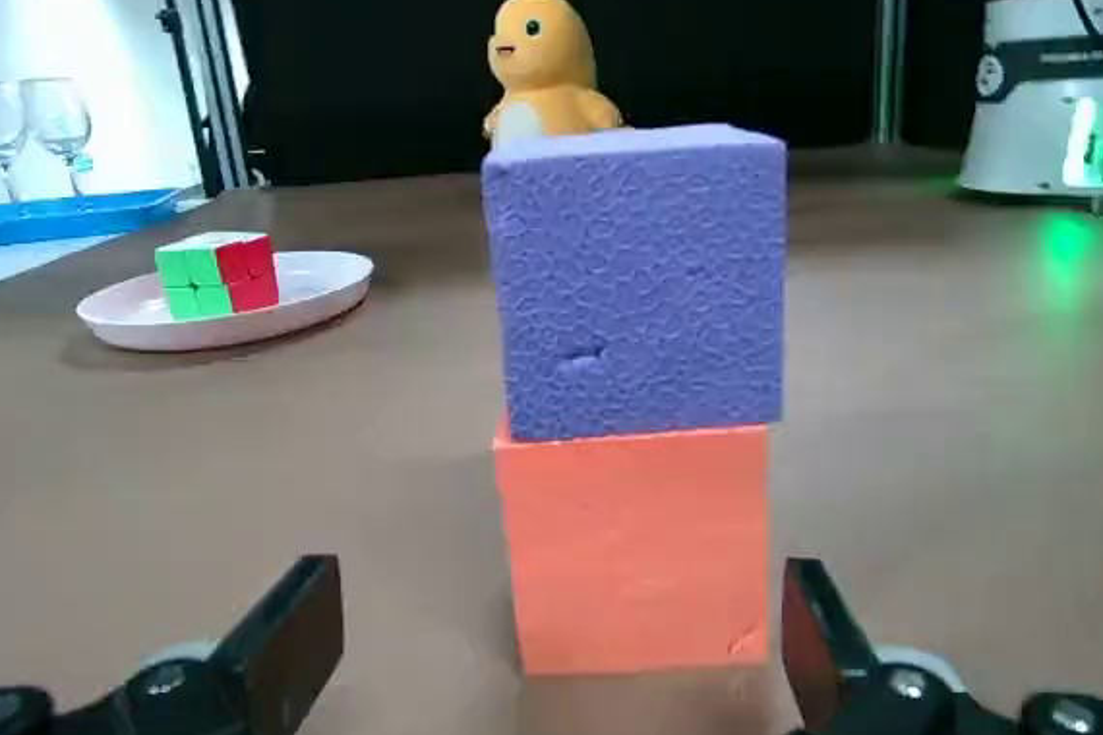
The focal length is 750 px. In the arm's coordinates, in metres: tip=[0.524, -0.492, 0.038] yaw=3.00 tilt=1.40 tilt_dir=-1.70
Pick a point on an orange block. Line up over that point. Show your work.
Orange block: at (633, 546)
Spot straight below the gripper: (584, 722)
Gap right in the picture ~ 0.014 m
Gap up in the picture ~ 0.014 m
Picture right, in the arm's axes = (cos(yaw), sin(yaw)) = (cos(3.00), sin(3.00)) = (-0.990, 0.141)
Picture up, in the arm's axes = (-sin(yaw), cos(yaw)) = (-0.141, -0.990)
Move = gap right * picture right + gap up * picture up = 0.014 * (-0.990, 0.141) + 0.014 * (-0.141, -0.990) = (-0.016, -0.012) m
Goal = tip + move = (0.524, -0.492) + (-0.016, -0.012) = (0.508, -0.504) m
Distance to move = sqrt((-0.016)**2 + (-0.012)**2) = 0.02000 m
Already lined up (within 0.02 m)? 0.02000 >= 0.02, so no
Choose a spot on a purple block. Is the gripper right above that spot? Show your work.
Purple block: at (635, 279)
Spot straight below the gripper: (584, 722)
Gap right in the picture ~ 0.018 m
Gap up in the picture ~ 0.014 m
Picture right, in the arm's axes = (cos(yaw), sin(yaw)) = (cos(3.00), sin(3.00)) = (-0.990, 0.141)
Picture up, in the arm's axes = (-sin(yaw), cos(yaw)) = (-0.141, -0.990)
Move = gap right * picture right + gap up * picture up = 0.018 * (-0.990, 0.141) + 0.014 * (-0.141, -0.990) = (-0.020, -0.011) m
Goal = tip + move = (0.524, -0.492) + (-0.020, -0.011) = (0.504, -0.503) m
Distance to move = sqrt((-0.020)**2 + (-0.011)**2) = 0.023 m
Lined up (within 0.02 m)? 0.023 >= 0.02, so no
